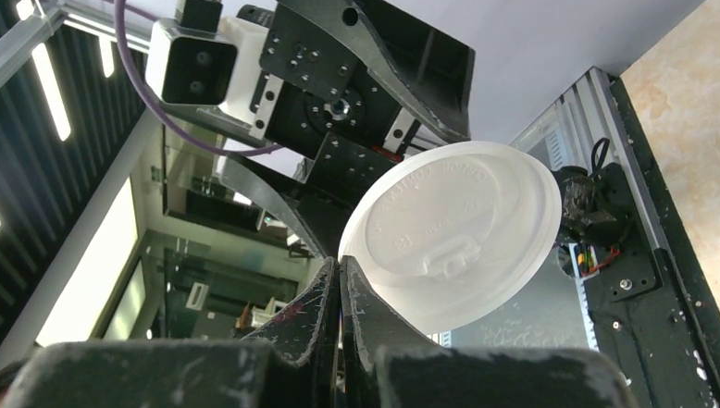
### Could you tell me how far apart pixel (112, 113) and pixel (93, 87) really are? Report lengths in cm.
roughly 47.6 cm

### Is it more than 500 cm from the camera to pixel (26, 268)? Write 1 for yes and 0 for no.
0

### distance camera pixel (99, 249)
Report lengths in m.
roughly 4.057 m

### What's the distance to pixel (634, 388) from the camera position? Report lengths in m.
roughly 0.465 m

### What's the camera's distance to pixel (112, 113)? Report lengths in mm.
roughly 3839 mm

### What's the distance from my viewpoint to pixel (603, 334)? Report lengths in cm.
roughly 52.1 cm

